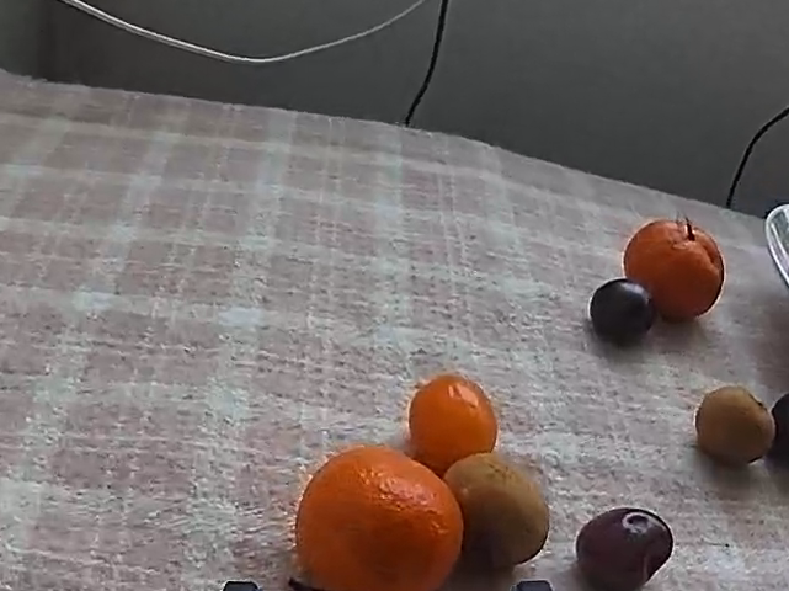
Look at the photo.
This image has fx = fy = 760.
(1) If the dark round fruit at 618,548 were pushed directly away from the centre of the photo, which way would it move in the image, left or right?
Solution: Right
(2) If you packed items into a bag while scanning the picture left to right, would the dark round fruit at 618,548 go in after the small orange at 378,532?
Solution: Yes
